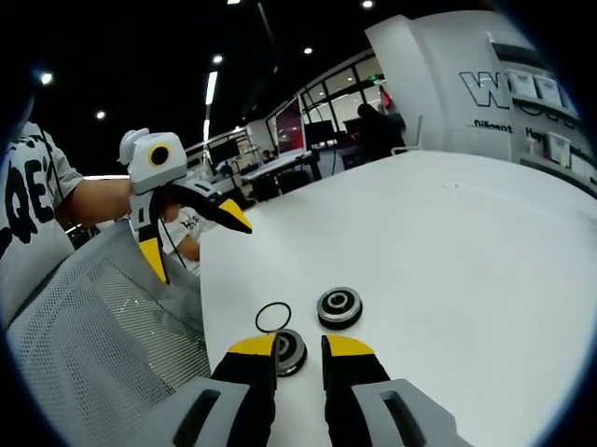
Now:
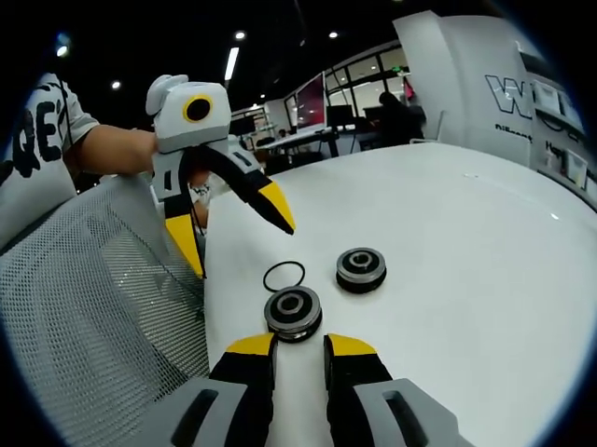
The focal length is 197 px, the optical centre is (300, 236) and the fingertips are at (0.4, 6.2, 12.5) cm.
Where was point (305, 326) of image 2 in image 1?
[292, 363]
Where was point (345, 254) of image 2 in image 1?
[324, 296]
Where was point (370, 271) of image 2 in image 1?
[347, 310]
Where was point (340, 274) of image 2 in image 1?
[321, 316]
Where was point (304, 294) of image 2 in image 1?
[289, 337]
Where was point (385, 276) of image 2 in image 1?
[362, 309]
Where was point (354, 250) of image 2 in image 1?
[331, 292]
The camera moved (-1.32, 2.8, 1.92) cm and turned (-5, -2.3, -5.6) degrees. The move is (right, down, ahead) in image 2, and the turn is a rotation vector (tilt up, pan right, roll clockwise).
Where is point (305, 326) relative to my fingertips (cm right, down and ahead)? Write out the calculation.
Match in image 1: (292, 363)
Lens distortion: too large to triangulate
Depth by eye: about 12.1 cm
Right of the camera: about 0.3 cm
Down from the camera: about 6.0 cm
From the fingertips = (right, down, depth) - fingertips = (0.3, 6.0, 12.1) - (0.4, 6.2, 12.5) = (-0.1, -0.2, -0.4) cm
Between the fingers? yes
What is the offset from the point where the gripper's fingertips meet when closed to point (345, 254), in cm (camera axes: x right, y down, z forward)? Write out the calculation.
Match in image 1: (324, 296)
Lens distortion: too large to triangulate
Depth by eye: about 17.1 cm
Right of the camera = (x - centre x) * depth / focal length = (345 - 300) * 17.1 / 197 = 3.9 cm
Down from the camera = (y - centre y) * depth / focal length = (254 - 236) * 17.1 / 197 = 1.6 cm
From the fingertips = (right, down, depth) - fingertips = (3.9, 1.6, 17.1) - (0.4, 6.2, 12.5) = (3.5, -4.6, 4.6) cm
Between the fingers? no
